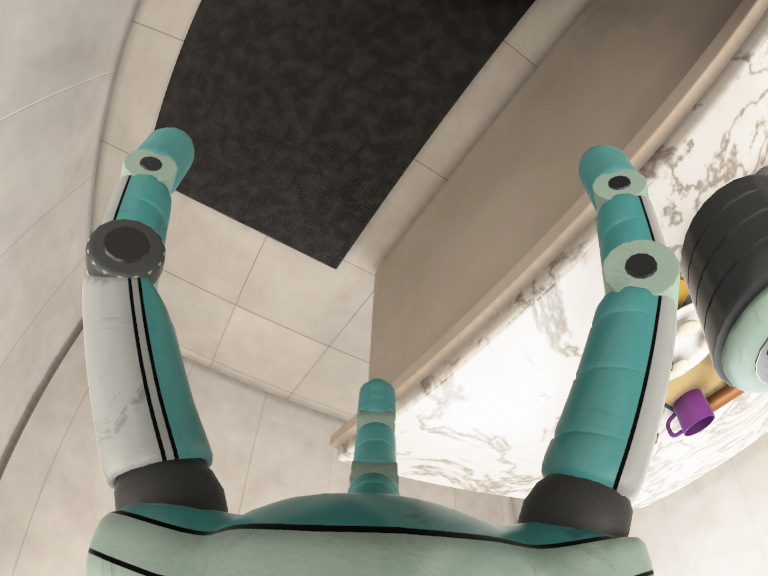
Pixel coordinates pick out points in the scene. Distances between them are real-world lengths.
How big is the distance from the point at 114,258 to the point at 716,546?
7.166 feet

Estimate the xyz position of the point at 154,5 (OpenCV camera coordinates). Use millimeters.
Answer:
(-680, -837, 761)

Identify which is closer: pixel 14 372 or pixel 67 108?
pixel 67 108

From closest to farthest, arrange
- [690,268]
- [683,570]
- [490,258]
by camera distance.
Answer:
1. [690,268]
2. [490,258]
3. [683,570]

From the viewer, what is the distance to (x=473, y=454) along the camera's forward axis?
77.9 cm

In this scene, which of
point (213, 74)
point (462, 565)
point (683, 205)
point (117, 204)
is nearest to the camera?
point (462, 565)

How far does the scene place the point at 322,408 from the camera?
1992 millimetres

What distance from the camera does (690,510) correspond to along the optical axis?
120.0 centimetres

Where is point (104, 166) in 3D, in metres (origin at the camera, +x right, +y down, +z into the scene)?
(-1.033, -0.449, 1.092)

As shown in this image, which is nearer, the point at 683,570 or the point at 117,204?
the point at 117,204

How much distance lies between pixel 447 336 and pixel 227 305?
3.913ft

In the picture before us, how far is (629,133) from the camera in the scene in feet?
1.618

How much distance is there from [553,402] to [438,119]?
0.812 metres

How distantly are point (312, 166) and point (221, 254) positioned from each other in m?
0.518

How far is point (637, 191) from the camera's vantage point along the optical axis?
82mm

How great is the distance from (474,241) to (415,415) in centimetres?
39.5

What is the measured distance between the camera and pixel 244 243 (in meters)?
1.316

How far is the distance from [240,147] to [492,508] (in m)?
2.461

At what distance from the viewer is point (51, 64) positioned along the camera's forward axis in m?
0.566

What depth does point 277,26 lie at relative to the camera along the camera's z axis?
0.842 meters

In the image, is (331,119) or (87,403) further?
(87,403)

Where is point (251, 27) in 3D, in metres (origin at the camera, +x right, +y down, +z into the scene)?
(-0.367, -0.721, 0.838)

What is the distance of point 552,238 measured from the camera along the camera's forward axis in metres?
0.467
